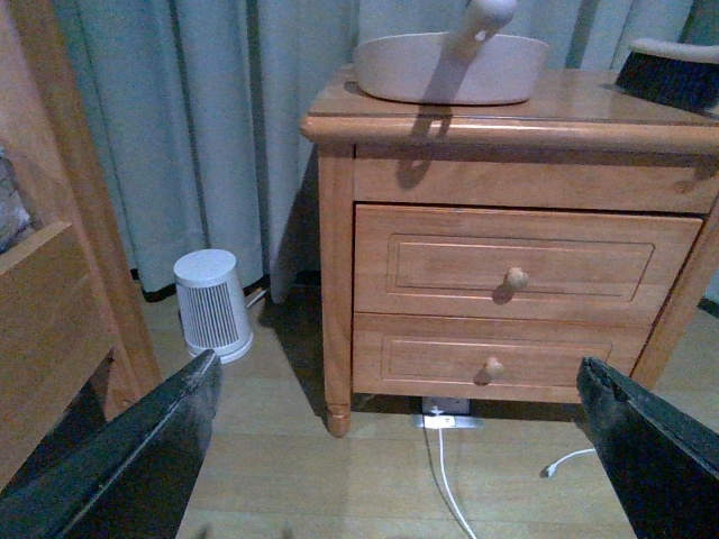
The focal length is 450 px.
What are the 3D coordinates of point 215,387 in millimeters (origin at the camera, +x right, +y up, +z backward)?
(-32, -25, -98)

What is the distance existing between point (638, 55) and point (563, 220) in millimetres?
277

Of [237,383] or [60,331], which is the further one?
[237,383]

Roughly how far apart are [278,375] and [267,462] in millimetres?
171

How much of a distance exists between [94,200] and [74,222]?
30mm

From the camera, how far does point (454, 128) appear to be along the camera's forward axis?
0.402 meters

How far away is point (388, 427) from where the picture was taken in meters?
0.723

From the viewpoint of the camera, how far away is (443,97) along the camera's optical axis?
0.433m

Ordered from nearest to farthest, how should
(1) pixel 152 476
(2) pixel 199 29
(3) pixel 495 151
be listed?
(1) pixel 152 476
(3) pixel 495 151
(2) pixel 199 29

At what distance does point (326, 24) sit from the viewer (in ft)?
2.290

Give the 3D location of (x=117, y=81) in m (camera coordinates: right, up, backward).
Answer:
(-0.381, 0.306, -0.700)

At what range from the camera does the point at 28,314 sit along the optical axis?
381 millimetres

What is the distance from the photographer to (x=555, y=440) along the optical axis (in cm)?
69.4

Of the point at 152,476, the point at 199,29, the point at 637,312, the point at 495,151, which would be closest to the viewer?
the point at 152,476

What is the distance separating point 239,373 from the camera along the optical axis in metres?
0.812

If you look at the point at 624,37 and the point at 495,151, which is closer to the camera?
the point at 495,151

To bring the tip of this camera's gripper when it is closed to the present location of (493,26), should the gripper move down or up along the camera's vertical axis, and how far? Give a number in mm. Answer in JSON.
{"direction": "up", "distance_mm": 220}

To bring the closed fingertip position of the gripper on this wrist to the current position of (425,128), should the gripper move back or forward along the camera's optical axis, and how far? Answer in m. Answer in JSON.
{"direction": "forward", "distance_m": 0.302}

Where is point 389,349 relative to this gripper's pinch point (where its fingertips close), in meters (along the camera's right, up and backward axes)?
(0.029, -0.072, -0.460)

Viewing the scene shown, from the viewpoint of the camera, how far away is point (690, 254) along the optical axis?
1.530 feet

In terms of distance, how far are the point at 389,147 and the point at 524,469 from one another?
0.514 meters

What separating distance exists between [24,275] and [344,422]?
43.8 centimetres

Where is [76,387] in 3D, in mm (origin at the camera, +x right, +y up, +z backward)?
(-286, -114, -451)

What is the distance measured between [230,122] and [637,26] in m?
0.649

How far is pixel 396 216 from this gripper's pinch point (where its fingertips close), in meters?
0.373

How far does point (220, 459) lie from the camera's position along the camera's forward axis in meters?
0.674
